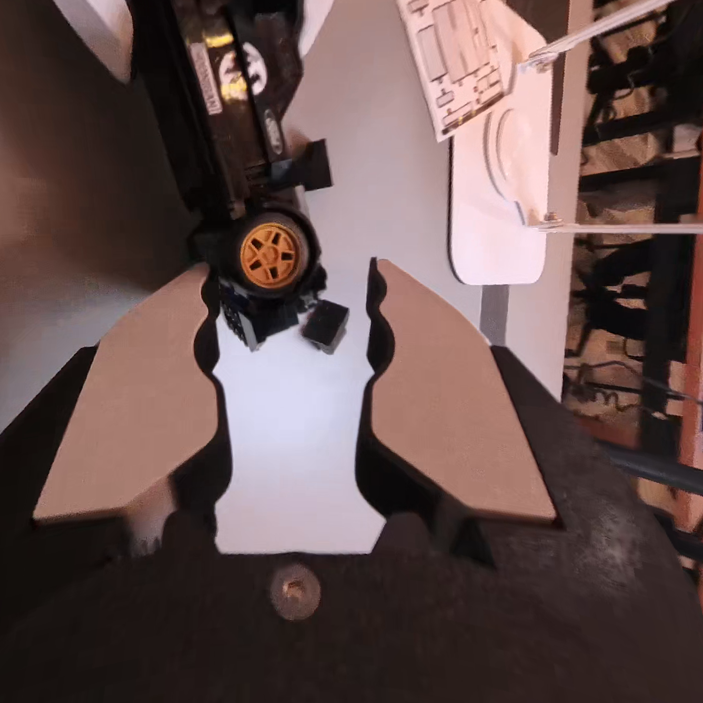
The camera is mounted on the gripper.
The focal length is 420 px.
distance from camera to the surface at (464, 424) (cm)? 8.0 cm
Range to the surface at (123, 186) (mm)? 147 mm
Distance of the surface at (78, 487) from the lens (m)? 0.063 m
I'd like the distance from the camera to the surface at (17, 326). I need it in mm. 131 mm
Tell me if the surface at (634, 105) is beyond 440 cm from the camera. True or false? false
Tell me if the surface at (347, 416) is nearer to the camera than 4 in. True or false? false
